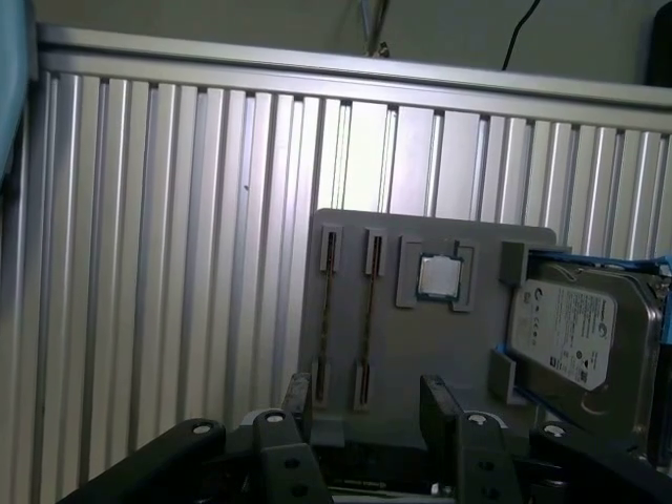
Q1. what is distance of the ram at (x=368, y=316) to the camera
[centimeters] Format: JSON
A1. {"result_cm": 34.5}

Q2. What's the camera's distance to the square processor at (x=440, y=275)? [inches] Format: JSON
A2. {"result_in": 13.2}

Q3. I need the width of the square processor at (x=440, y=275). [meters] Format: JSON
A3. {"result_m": 0.033}

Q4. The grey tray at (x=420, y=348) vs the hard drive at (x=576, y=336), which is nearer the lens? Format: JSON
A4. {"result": "hard drive"}

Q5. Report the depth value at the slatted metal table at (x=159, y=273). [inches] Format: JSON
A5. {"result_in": 13.6}

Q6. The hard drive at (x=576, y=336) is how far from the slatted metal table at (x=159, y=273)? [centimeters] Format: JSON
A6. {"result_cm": 31.5}

